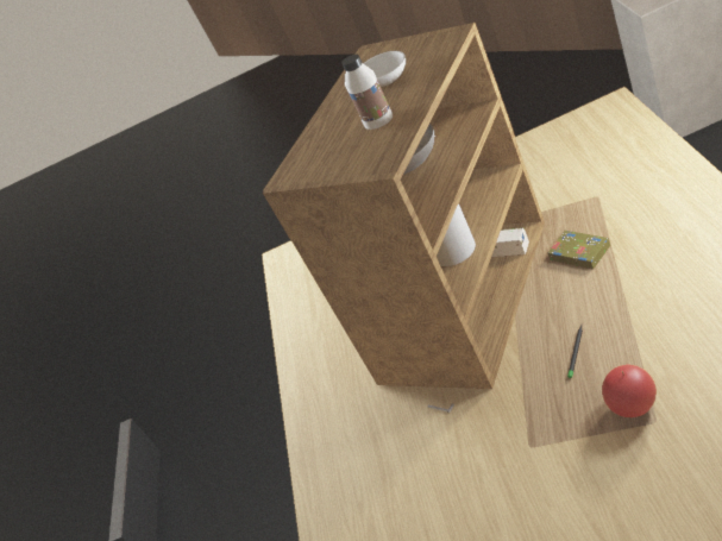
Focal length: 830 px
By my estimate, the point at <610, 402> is 1.31 m from the camera.
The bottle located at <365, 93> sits 1.31 m from the camera.
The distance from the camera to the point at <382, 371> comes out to 1.58 m.
